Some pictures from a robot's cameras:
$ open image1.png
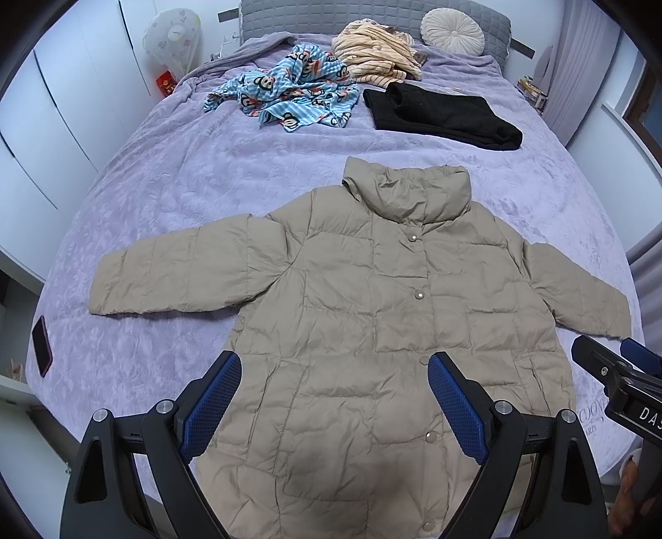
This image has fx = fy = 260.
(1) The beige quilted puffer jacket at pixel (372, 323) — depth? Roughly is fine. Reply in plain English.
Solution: I'd estimate 0.34 m.
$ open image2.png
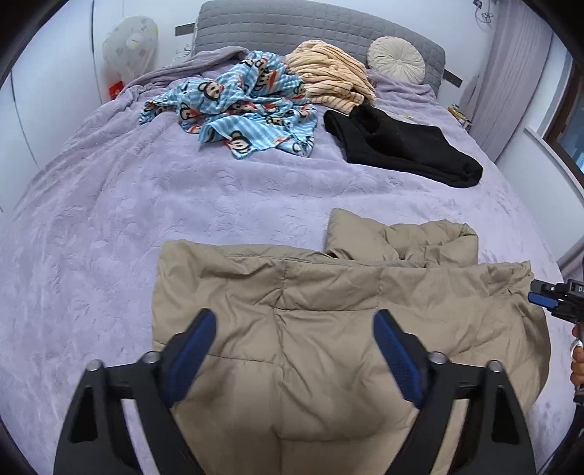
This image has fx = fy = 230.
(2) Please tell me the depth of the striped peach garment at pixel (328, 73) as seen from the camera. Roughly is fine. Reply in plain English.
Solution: Maybe 0.60 m.
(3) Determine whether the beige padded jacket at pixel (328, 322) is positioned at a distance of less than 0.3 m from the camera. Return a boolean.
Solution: True
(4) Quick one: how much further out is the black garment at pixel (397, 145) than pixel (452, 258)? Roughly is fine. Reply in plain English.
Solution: I'd say 0.19 m.
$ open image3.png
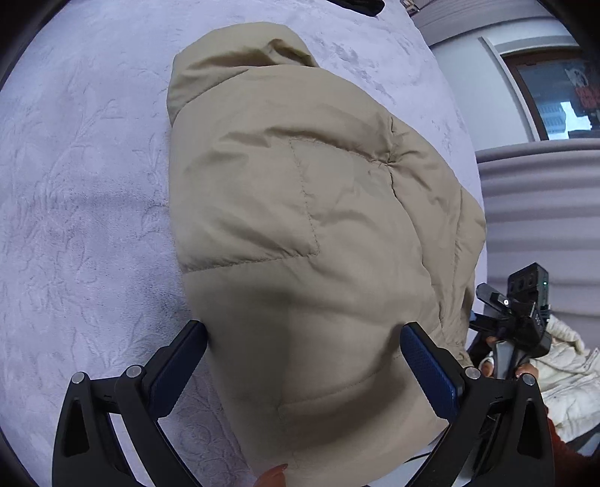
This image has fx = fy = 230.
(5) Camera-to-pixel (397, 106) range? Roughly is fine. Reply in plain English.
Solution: Approximately 0.31 m.
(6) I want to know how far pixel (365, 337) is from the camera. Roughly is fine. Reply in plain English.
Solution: Approximately 0.11 m.
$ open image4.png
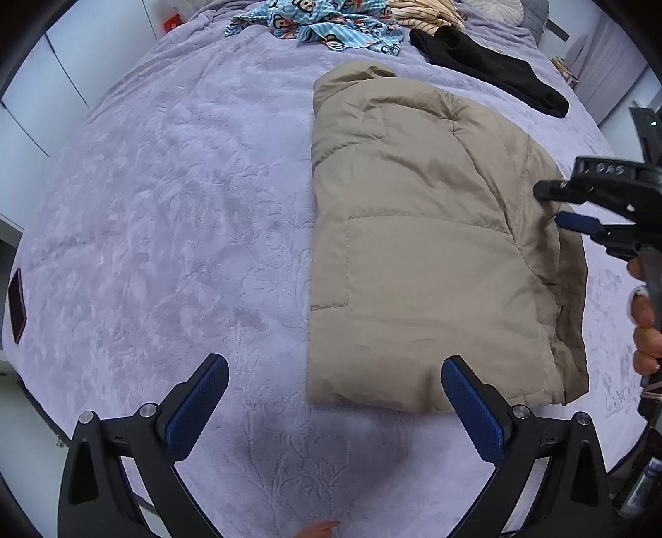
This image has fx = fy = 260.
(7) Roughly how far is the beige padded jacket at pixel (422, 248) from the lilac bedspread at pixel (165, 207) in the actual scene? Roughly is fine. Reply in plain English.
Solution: ~0.30 m
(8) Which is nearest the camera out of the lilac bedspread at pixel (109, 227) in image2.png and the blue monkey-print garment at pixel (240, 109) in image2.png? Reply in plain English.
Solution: It's the lilac bedspread.
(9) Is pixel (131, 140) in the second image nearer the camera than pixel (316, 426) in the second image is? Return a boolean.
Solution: False
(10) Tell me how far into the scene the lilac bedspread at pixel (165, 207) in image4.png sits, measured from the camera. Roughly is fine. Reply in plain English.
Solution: Close to 0.26 m.
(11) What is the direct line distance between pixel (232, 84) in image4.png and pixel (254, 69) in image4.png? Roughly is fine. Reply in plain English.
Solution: Just about 0.06 m.
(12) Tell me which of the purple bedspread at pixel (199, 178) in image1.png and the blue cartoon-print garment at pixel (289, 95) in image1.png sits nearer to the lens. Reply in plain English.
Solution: The purple bedspread sits closer.
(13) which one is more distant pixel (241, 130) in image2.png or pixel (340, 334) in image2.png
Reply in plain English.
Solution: Pixel (241, 130) in image2.png is more distant.
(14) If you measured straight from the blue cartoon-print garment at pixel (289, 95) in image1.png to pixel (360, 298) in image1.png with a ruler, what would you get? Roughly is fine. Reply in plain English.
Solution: Estimated: 0.63 m.
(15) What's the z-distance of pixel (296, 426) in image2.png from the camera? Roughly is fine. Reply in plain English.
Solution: Depth: 0.15 m.
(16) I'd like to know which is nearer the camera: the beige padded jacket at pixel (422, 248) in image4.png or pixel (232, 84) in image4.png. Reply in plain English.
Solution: The beige padded jacket at pixel (422, 248) in image4.png is the nearer one.
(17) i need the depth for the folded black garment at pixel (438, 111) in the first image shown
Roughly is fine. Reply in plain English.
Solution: 0.57 m, roughly.
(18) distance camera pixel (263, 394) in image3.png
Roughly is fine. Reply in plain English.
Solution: It's about 0.10 m away.
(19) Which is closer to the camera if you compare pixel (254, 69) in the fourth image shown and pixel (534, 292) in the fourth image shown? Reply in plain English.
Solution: Going with pixel (534, 292) in the fourth image shown.
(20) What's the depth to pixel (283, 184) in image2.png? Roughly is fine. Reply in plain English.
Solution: Maybe 0.35 m.
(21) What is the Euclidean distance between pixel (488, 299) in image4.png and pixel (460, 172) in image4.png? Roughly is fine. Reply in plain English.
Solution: It's about 0.09 m.
